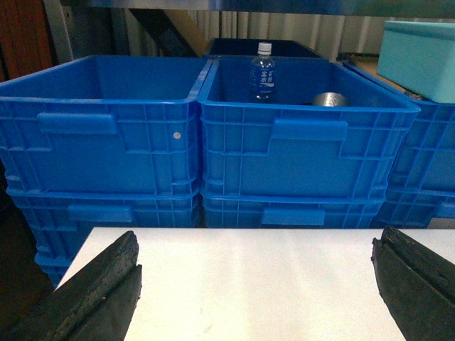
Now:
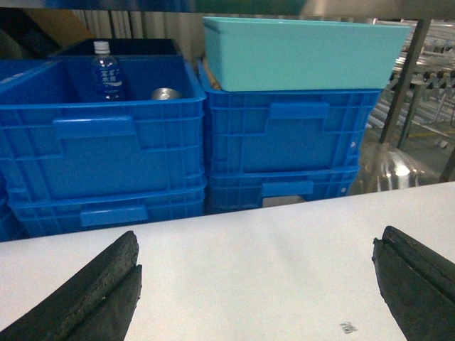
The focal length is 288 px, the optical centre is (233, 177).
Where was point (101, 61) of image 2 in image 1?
[261, 62]
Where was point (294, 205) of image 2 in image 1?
out of view
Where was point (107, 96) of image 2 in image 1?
[258, 96]
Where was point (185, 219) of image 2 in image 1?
[361, 231]
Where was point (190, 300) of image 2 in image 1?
hidden
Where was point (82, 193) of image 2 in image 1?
[269, 192]
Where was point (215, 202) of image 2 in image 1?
[379, 216]
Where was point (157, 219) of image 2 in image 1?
[329, 226]
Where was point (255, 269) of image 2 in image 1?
out of view
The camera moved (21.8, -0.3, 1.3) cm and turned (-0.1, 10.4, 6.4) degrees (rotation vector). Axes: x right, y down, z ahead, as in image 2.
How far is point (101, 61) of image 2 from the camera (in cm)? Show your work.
Match in image 1: (261, 62)
Lens distortion: small
With the camera's turn undone = (261, 62) rotated by (0.1, -10.4, -6.4) degrees = (196, 62)
Parallax in x = 196 - 101 = 95 px
Pixels from centre = 196 - 233 = -37 px
Depth = (focal length * move right - pixels from centre * move ahead) / parallax = (288 * 21.8 - (-37) * 1.3) / 95 = (6278.4 - (-48.1)) / 95 = 6326.5 / 95 = 66.6 cm
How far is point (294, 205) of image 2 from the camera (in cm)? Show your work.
Match in image 1: out of view, so can't triangulate
Estimated depth: about 54.9 cm
